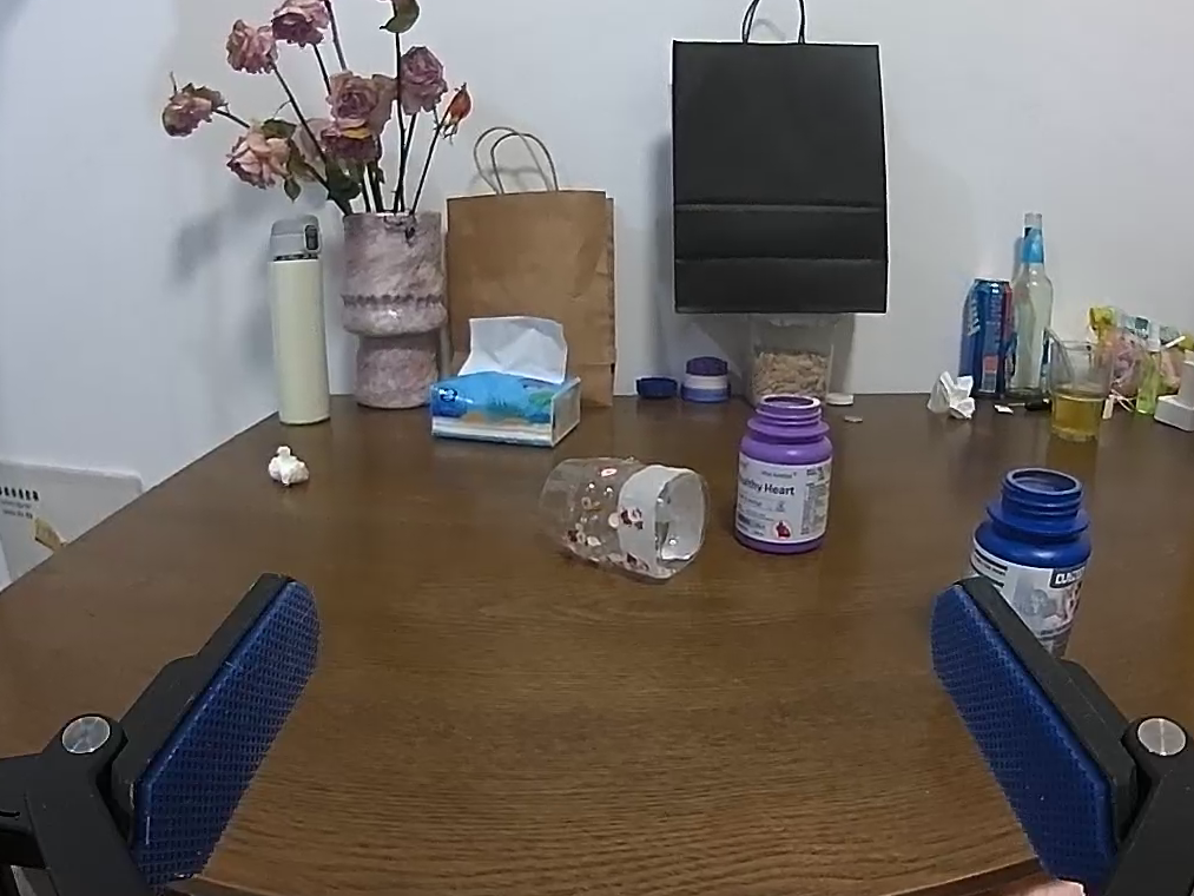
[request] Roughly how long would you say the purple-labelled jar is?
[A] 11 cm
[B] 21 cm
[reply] [A] 11 cm
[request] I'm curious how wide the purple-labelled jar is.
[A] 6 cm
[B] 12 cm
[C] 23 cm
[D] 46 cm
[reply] [A] 6 cm
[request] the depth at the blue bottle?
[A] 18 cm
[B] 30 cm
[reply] [B] 30 cm
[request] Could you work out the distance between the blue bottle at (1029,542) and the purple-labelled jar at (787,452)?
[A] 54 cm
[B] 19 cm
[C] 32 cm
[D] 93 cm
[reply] [B] 19 cm
